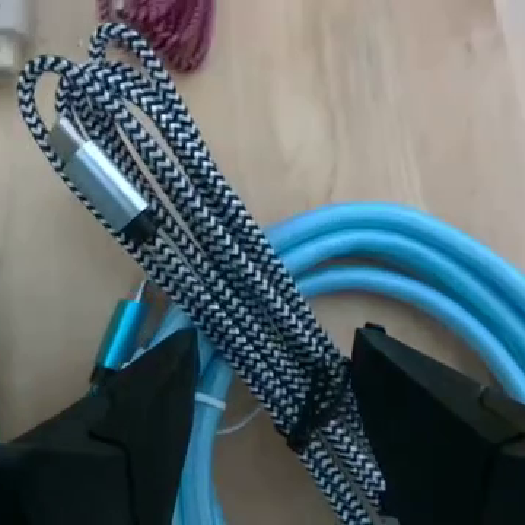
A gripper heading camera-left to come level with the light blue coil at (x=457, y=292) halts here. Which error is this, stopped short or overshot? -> overshot
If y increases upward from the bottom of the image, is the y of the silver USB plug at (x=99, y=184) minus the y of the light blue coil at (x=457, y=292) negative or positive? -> positive
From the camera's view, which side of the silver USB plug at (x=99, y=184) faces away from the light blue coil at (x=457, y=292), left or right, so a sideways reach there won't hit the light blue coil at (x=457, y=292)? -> left
